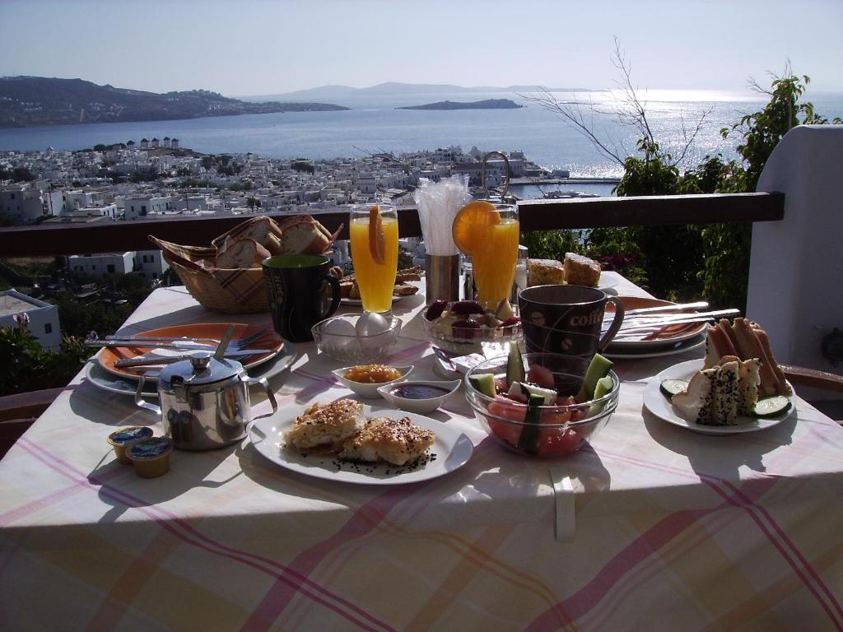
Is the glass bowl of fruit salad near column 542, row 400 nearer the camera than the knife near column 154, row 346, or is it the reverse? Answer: the glass bowl of fruit salad
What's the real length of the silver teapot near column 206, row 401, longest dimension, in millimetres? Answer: approx. 133 millimetres
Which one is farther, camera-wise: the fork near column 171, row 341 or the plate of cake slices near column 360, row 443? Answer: the fork
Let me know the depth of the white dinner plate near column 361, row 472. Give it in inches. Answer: approx. 35.2 inches
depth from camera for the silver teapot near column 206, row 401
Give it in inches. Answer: approx. 36.9 inches
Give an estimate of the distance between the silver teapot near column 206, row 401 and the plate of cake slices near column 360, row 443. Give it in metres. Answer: approx. 0.151 metres
